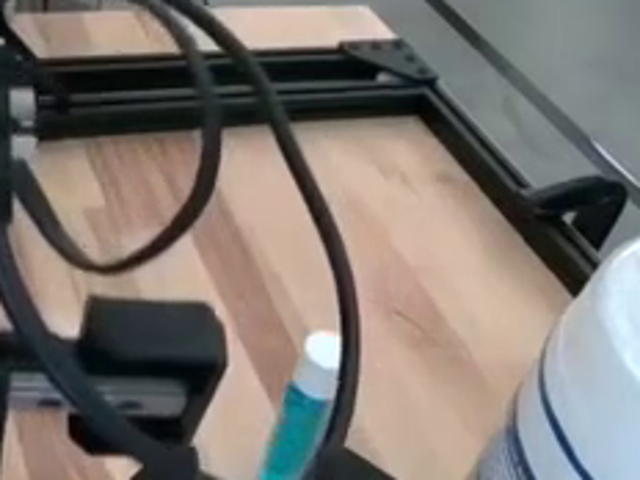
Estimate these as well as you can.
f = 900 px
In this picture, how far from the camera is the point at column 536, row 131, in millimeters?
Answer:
About 2684 mm.
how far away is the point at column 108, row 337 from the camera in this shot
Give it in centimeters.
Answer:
About 22 cm.
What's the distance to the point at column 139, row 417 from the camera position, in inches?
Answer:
About 9 in.
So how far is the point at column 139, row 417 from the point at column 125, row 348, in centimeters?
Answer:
About 3 cm.
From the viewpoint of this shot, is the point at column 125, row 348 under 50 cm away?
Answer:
Yes.
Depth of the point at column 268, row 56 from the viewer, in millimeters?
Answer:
About 730 mm.
